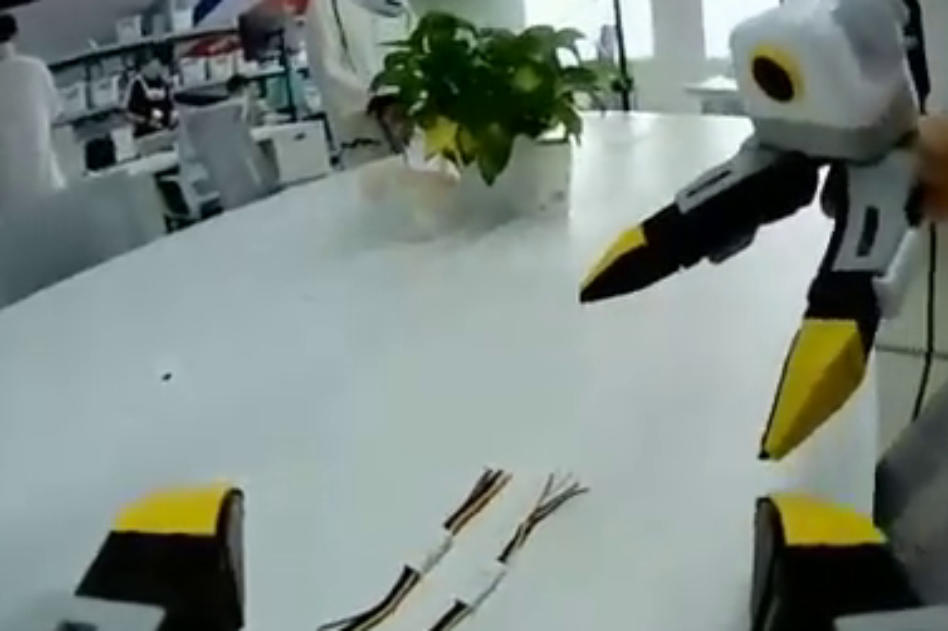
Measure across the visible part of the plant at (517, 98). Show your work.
Actual size ~ 30.9 cm
Opposite edges: (405, 42), (580, 130)
Apparent size = sqrt((580 - 405)**2 + (130 - 42)**2) = 196 px
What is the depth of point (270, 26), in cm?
347.9
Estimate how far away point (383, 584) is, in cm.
24.5
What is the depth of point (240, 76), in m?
4.64
